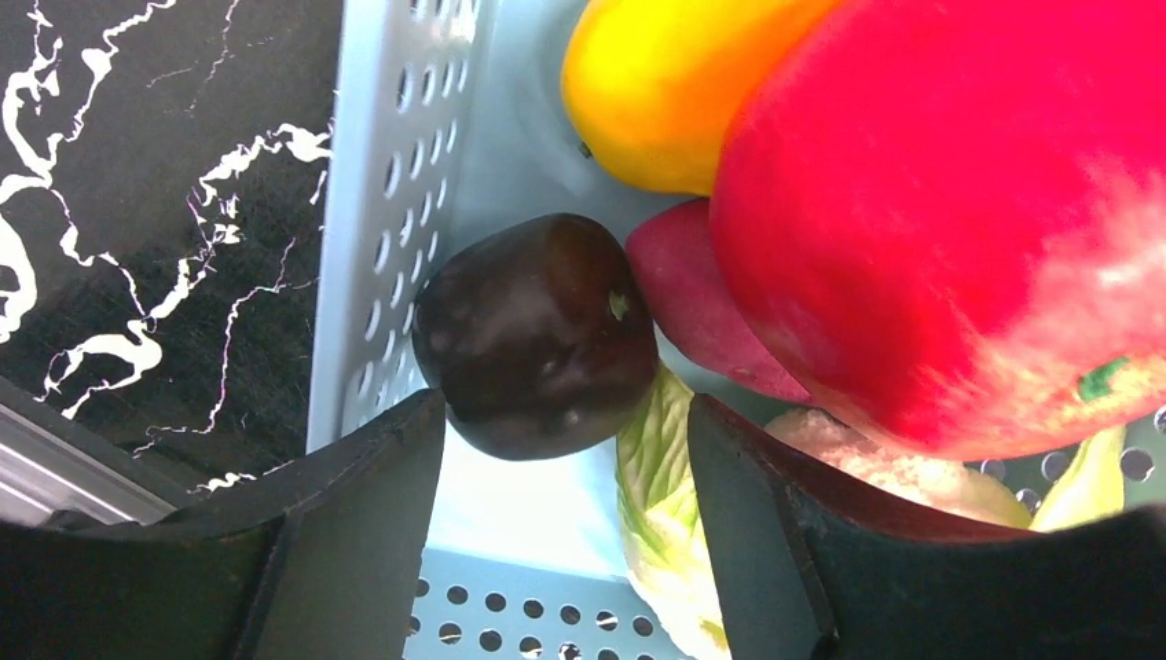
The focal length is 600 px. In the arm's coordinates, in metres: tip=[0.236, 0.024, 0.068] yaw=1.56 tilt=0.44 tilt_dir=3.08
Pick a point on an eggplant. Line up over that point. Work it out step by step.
Eggplant: at (536, 351)
Where the gripper would land: (562, 406)
Error right in the picture ≈ -0.005 m
Error up in the picture ≈ 0.019 m
Picture right, in the arm's axes = (cos(yaw), sin(yaw)) = (cos(1.56), sin(1.56)) = (0.011, 1.000)
Picture up, in the arm's axes = (-sin(yaw), cos(yaw)) = (-1.000, 0.011)
Move = error right · picture right + error up · picture up = -0.005 · (0.011, 1.000) + 0.019 · (-1.000, 0.011) = (-0.019, -0.005) m
New position = tip + move = (0.236, 0.024) + (-0.019, -0.005) = (0.217, 0.019) m
Distance to move = √((-0.019)² + (-0.005)²) = 0.01965 m
Lined up before the move (within 0.02 m)? 0.01965 < 0.02, so yes
